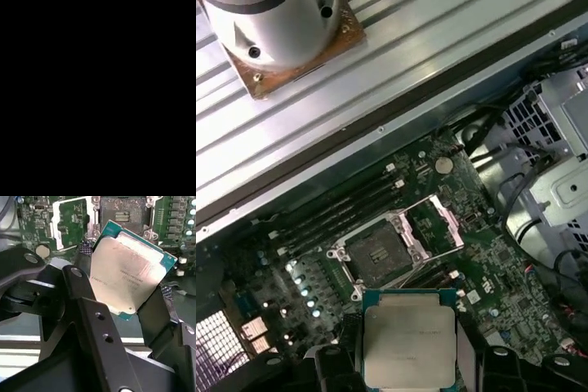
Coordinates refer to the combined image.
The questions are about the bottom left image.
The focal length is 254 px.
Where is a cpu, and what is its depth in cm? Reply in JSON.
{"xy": [133, 264], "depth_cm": 14.0}
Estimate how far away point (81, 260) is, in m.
0.129
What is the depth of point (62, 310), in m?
0.107
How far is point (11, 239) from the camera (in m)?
0.378
